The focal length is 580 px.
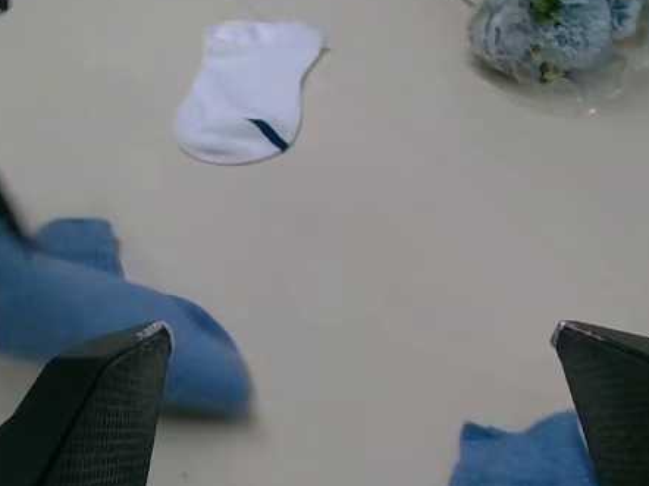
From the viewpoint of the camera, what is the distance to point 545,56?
0.442m

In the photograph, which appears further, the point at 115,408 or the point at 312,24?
the point at 312,24

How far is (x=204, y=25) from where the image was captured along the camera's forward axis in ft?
1.685

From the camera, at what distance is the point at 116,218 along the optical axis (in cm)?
29.9

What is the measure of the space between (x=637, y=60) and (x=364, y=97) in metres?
0.262

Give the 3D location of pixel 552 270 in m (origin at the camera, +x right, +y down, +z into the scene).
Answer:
(0.118, 0.015, 0.298)

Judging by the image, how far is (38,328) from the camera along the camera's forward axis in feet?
0.639

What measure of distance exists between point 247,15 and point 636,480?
535 millimetres

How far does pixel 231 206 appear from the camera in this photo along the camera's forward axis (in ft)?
1.037

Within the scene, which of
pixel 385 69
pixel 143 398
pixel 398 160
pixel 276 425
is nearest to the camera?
pixel 143 398

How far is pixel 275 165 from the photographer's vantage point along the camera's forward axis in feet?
1.157

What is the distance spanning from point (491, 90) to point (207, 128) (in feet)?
0.761

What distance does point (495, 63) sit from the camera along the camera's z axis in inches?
18.15

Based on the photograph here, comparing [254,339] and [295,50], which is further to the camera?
[295,50]

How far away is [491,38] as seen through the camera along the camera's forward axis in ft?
1.482

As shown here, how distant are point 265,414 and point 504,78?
37.3cm

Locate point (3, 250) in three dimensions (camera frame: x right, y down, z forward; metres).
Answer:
(-0.117, 0.003, 0.205)

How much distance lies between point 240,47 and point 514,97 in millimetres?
223

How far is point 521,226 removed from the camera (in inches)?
12.81

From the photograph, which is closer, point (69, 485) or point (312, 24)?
point (69, 485)

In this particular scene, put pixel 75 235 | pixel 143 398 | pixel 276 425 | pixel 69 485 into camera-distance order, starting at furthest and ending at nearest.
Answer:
pixel 75 235
pixel 276 425
pixel 143 398
pixel 69 485

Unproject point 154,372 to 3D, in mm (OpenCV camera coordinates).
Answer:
(-28, 21, 92)

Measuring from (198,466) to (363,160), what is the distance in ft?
0.729
